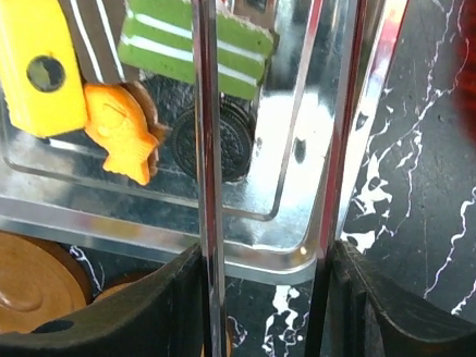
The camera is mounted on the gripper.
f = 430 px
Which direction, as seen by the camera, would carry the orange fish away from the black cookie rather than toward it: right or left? left
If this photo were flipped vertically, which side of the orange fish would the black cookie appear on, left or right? right
